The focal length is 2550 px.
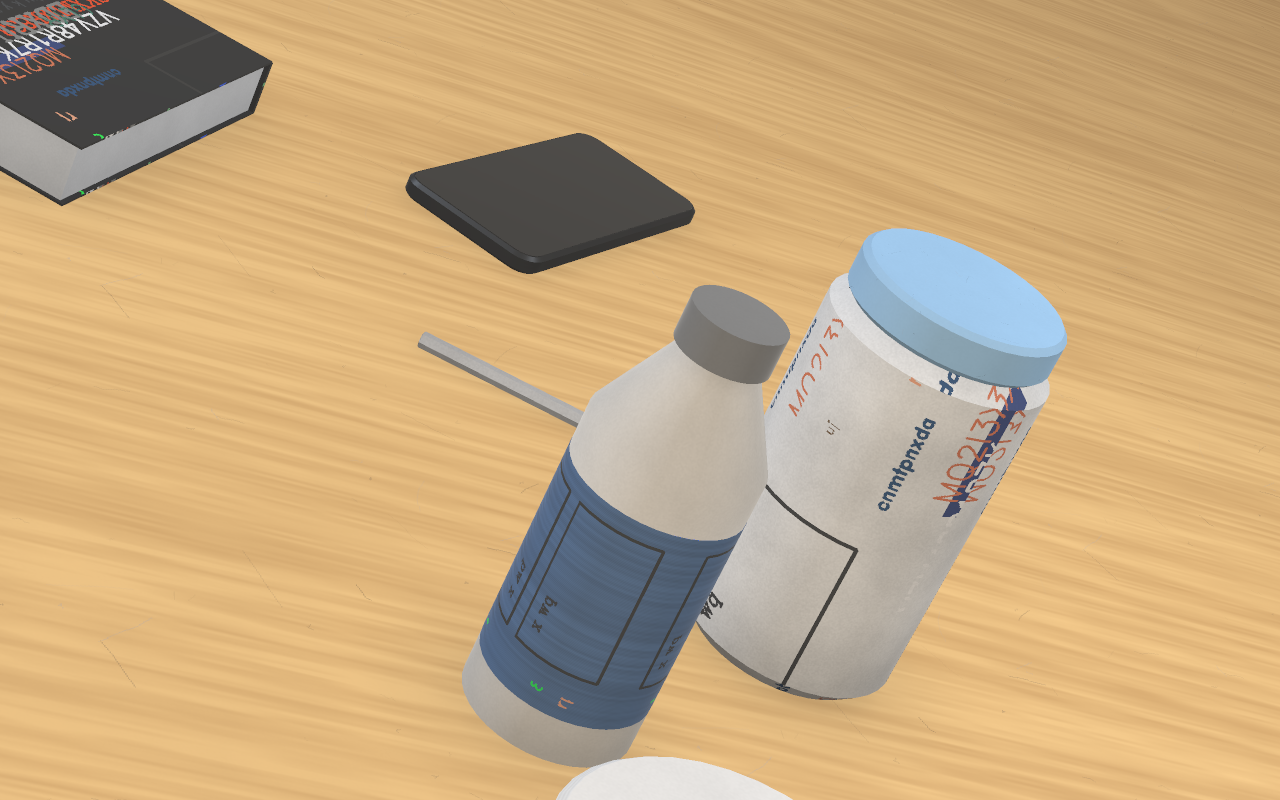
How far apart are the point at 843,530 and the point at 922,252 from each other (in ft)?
0.302

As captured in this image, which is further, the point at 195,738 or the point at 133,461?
the point at 133,461

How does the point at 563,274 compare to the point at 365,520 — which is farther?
the point at 563,274

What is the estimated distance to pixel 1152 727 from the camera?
916mm

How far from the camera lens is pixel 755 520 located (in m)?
0.817

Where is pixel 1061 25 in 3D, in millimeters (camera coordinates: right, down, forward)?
(276, -245, 1668)

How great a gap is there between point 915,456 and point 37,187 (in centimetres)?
34.1

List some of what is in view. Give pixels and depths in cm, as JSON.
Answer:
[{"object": "bottle", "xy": [630, 538], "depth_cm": 71.3}]

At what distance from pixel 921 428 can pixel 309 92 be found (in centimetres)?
40.4

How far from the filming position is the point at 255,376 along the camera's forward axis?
0.867 meters

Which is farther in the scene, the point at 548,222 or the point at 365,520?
the point at 548,222

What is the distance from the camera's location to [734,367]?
2.300 feet

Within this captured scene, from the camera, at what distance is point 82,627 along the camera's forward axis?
712 mm

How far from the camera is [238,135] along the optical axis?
102.1 centimetres

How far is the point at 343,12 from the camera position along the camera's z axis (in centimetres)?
117.7

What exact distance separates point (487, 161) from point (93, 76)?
0.620 feet

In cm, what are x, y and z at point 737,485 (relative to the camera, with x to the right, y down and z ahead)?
(2.7, 2.4, 71.2)

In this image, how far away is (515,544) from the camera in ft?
2.768
